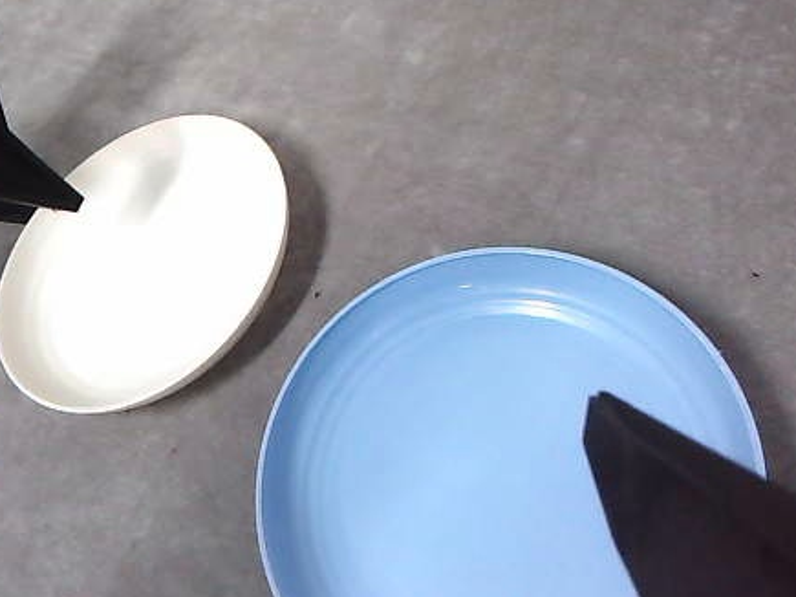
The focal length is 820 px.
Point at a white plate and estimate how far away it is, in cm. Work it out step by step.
Position in the image: (130, 290)
Endpoints: (32, 396), (257, 138)
Span in the image = √((257 − 32)² + (396 − 138)²) = 342 px
True span ≈ 19.3 cm
Depth = focal length × true span / span in the image = 820 × 19.3 / 342 = 46.3 cm
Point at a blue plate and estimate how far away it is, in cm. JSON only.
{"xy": [436, 531], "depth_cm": 34.1}
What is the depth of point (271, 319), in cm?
44.3
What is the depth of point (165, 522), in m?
0.405
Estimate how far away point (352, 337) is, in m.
0.391
